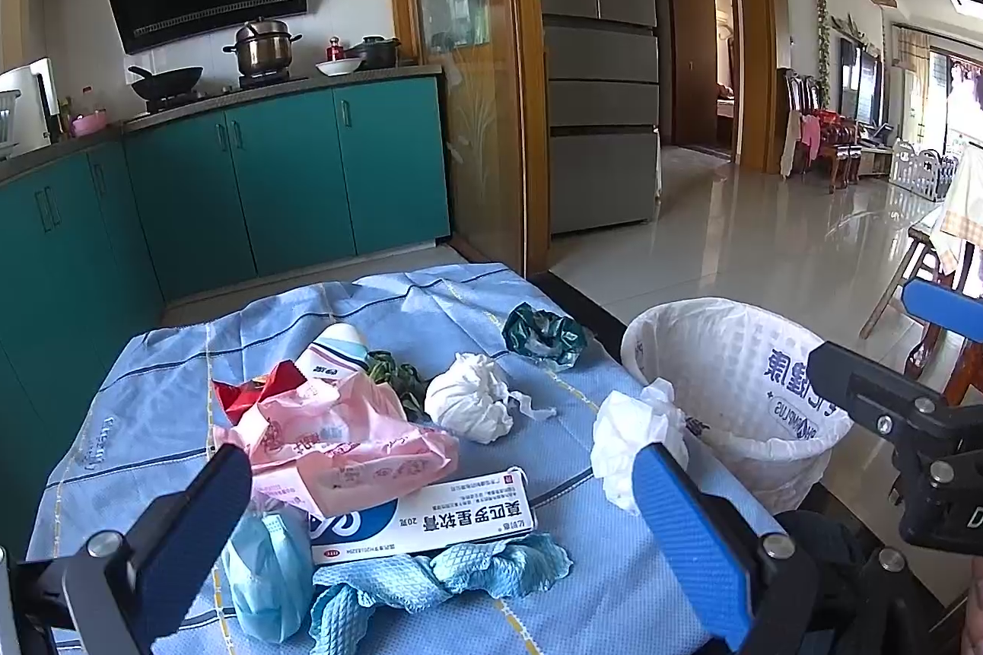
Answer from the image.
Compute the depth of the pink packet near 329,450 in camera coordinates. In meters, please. Its depth is about 0.256 meters.
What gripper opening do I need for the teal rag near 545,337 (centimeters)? Looks like 4.6 centimeters.
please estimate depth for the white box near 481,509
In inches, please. Somewhere near 10.3 inches.
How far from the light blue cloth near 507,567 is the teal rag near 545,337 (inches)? My estimate is 9.1 inches.
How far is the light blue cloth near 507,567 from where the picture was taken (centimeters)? I'd estimate 22.7 centimeters.
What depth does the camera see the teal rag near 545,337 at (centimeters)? Estimated at 41.7 centimeters.
